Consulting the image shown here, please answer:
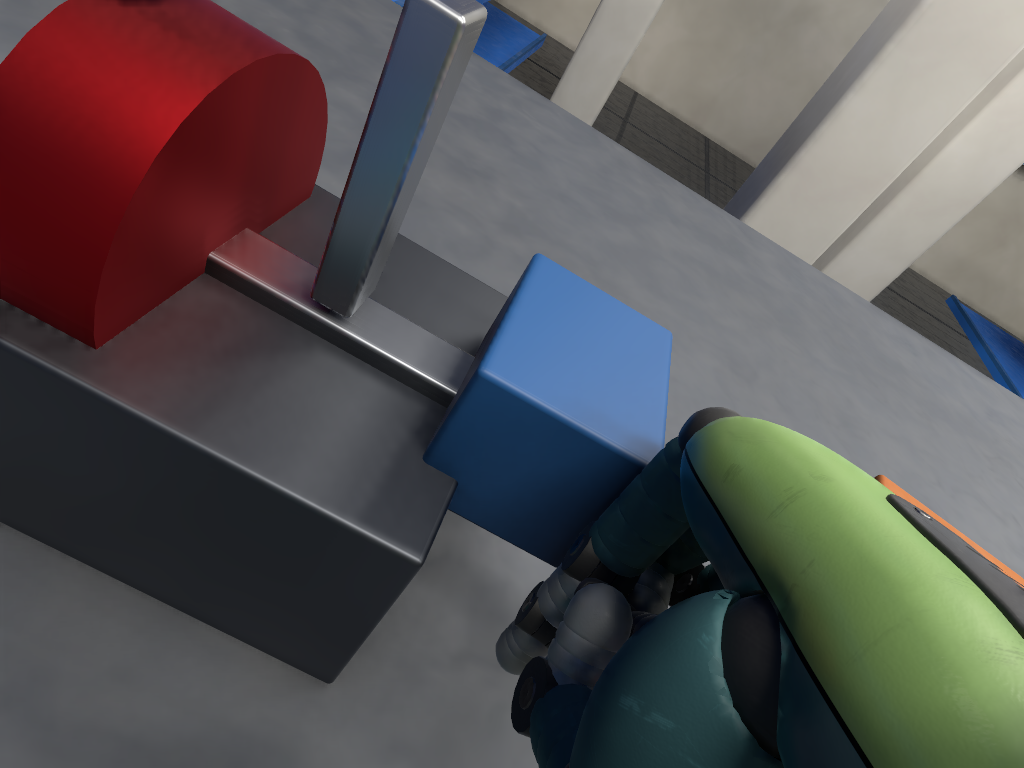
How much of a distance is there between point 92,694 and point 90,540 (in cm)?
4.4

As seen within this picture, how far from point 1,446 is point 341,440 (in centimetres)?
9.4

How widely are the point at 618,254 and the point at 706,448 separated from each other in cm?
44.5

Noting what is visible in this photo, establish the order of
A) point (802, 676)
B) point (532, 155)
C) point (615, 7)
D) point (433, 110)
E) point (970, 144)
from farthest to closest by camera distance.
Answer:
point (615, 7) → point (970, 144) → point (532, 155) → point (433, 110) → point (802, 676)

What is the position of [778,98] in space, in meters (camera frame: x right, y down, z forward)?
(1.821, -1.951, 4.228)

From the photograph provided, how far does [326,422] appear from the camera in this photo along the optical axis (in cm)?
17.1

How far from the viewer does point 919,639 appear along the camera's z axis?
0.234ft

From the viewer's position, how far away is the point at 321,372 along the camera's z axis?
18.2cm

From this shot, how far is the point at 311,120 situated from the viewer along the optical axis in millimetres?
200

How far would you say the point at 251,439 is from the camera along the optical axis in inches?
6.17

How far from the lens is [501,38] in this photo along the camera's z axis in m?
2.471

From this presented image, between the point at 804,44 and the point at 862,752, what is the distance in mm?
4905

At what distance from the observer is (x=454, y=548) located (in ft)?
0.887

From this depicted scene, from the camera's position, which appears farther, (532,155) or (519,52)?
(519,52)

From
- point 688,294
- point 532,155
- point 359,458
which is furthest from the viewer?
point 532,155

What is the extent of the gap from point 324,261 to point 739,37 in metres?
4.763

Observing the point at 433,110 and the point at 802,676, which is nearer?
the point at 802,676

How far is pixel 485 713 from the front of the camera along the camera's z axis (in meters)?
0.229

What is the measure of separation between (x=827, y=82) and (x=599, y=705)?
204.2cm

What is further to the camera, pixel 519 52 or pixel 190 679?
pixel 519 52

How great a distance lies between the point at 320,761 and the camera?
196 millimetres

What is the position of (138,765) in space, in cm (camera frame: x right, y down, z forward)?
(-10.6, 10.8, 17.6)

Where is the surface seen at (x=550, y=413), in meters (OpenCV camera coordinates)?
(0.010, 0.007, 0.155)
